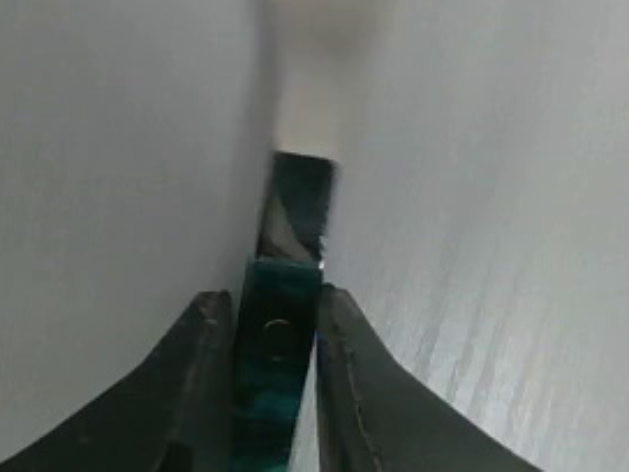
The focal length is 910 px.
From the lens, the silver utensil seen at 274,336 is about 14.1 centimetres away.
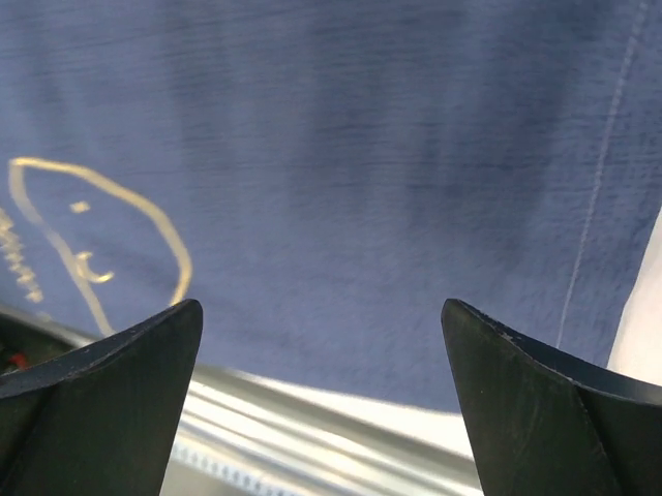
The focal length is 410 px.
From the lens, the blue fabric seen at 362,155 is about 16.7 centimetres away.
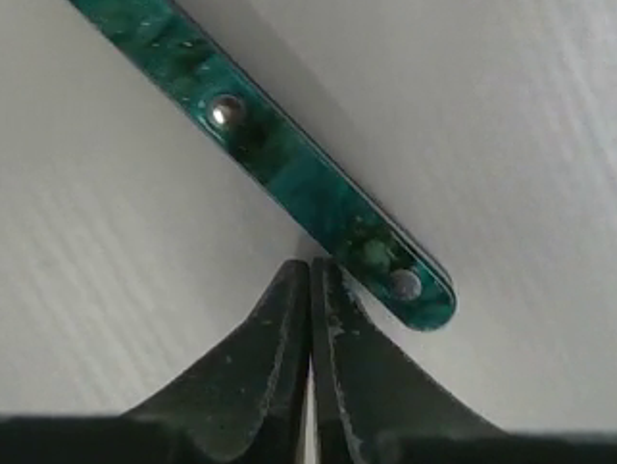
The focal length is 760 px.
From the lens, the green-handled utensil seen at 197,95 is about 13.0 centimetres away.
